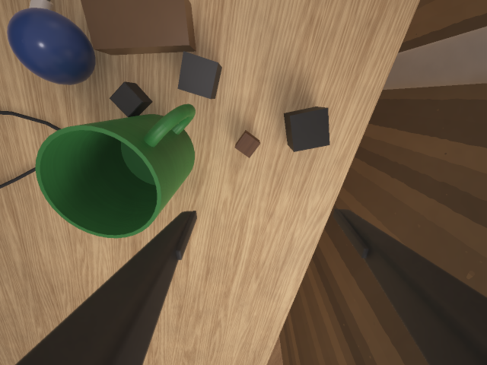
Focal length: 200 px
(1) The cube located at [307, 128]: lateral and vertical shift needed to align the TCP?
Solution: Right by 49 millimetres / up by 29 millimetres
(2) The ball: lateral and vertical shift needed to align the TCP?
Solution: Left by 163 millimetres / up by 94 millimetres
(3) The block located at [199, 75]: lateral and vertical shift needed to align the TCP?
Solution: Left by 52 millimetres / up by 75 millimetres
